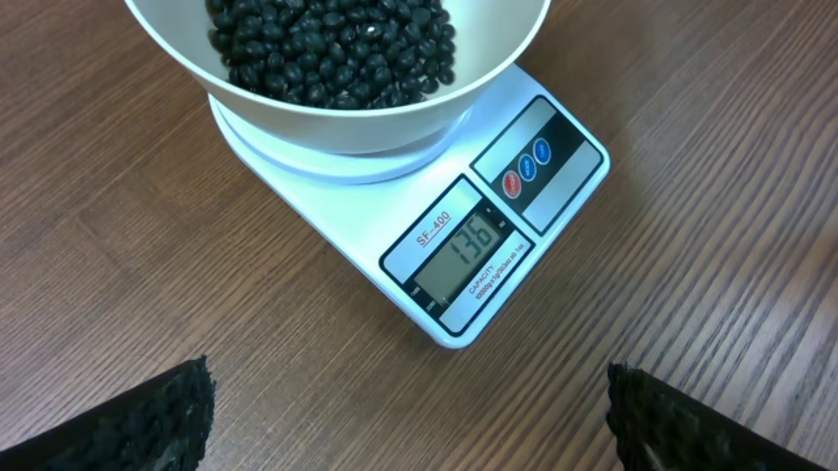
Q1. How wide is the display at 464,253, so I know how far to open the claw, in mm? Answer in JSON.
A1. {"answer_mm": 20}

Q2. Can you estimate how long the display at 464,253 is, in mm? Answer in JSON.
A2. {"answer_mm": 50}

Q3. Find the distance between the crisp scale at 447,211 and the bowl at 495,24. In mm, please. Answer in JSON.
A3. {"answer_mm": 94}

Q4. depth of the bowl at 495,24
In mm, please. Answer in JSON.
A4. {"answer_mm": 205}

